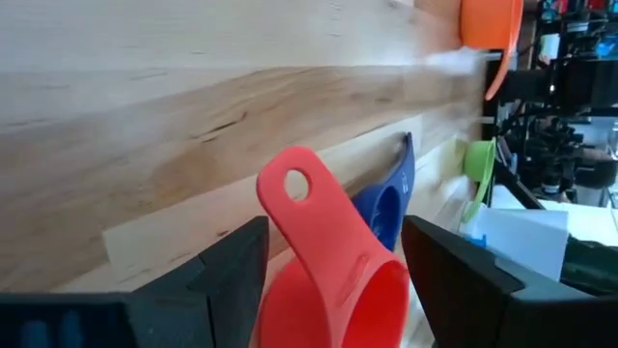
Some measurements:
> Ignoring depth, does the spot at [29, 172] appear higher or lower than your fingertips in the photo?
higher
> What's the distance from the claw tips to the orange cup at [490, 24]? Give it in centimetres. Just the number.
37.4
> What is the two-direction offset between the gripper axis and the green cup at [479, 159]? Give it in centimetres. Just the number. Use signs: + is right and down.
[23.7, 7.7]
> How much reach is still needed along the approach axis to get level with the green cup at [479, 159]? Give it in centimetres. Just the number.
34.4
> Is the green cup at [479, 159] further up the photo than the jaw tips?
yes
